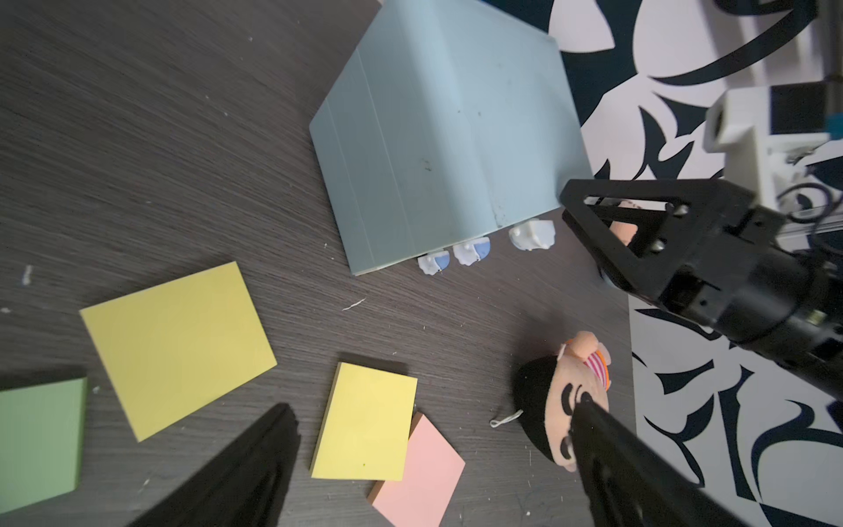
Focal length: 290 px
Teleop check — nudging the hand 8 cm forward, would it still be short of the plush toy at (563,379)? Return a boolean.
True

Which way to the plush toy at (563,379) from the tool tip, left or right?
right

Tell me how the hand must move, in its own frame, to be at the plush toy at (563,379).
15.3 cm to the right, then 18.1 cm down, then 17.5 cm forward

